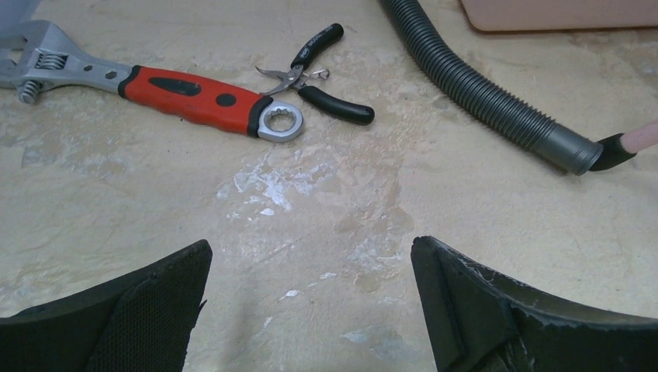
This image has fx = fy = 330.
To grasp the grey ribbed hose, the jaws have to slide right.
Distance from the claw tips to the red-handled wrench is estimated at 5.5 in.
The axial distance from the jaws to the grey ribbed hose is 3.9 in.
